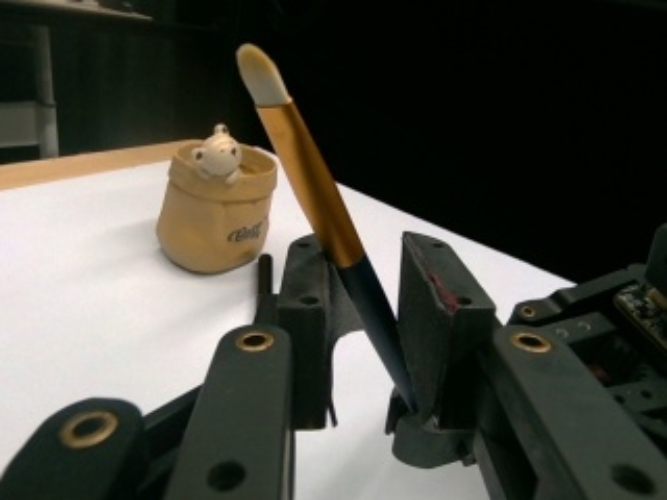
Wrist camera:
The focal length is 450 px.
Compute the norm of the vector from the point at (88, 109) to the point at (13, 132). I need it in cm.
33.7 centimeters.
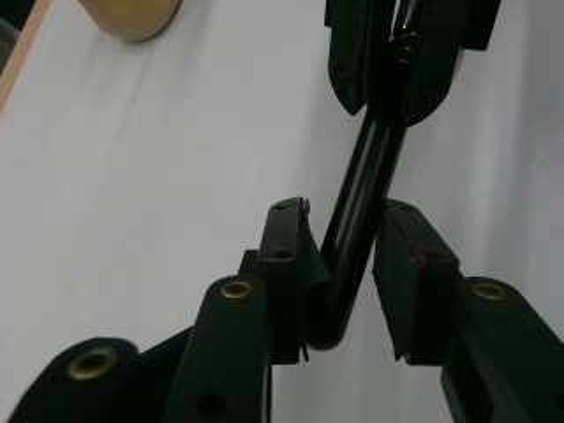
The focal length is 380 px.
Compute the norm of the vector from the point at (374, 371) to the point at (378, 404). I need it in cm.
1.1 centimeters.
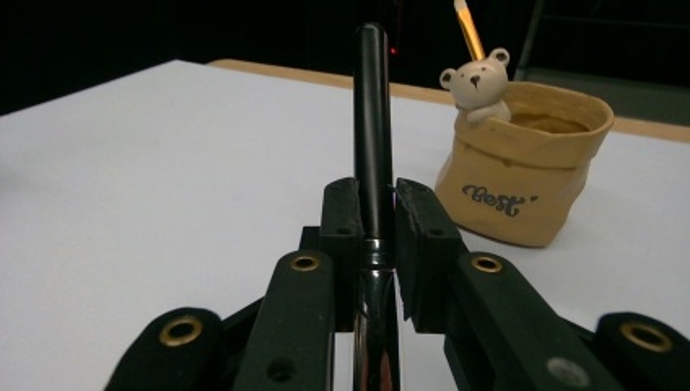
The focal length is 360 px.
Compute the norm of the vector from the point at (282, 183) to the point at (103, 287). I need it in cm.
13.6 centimeters.
